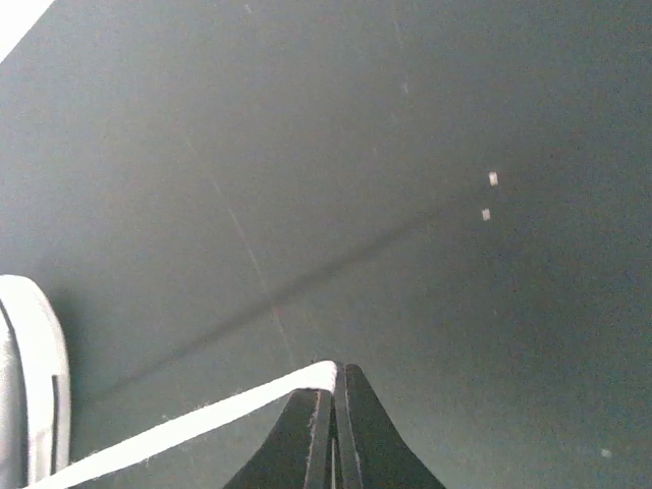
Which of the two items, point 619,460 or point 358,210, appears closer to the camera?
point 619,460

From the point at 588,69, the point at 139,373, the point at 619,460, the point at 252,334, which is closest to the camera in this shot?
the point at 619,460

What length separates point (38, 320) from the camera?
25.2 centimetres

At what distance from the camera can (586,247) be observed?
0.437 ft

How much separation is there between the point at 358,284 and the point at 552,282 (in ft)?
0.241

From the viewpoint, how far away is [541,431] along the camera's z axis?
12.7 cm

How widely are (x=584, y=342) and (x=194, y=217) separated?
199mm

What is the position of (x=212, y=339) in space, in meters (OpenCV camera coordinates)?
(-0.056, 0.048, 0.205)

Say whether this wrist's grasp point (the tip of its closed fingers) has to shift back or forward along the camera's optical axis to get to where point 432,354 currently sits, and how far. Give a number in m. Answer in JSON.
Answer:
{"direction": "forward", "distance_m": 0.054}

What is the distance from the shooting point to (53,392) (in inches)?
9.33

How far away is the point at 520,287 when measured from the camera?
0.461 ft

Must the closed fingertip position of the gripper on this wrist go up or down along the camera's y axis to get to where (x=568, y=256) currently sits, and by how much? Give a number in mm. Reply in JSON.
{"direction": "up", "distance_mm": 30}

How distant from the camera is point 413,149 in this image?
0.175 m

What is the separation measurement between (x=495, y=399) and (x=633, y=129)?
0.104 meters

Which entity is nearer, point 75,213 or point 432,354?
point 432,354

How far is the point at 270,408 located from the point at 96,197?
21.8cm

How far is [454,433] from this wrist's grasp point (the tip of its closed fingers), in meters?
0.071

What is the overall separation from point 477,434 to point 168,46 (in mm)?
318

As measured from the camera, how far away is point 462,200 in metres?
0.158

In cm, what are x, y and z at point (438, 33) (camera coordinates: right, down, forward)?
(5.4, -9.8, 18.3)

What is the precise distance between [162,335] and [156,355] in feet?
0.036

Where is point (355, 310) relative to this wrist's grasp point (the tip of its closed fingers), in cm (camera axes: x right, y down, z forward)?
(1.1, -0.6, 7.4)

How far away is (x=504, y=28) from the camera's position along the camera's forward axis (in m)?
0.167

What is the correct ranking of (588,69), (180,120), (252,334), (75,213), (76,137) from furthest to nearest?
(76,137)
(75,213)
(180,120)
(252,334)
(588,69)

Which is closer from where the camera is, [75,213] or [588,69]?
[588,69]

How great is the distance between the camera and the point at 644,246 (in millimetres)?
126

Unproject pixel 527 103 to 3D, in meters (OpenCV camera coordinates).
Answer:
(0.080, -0.056, 0.155)
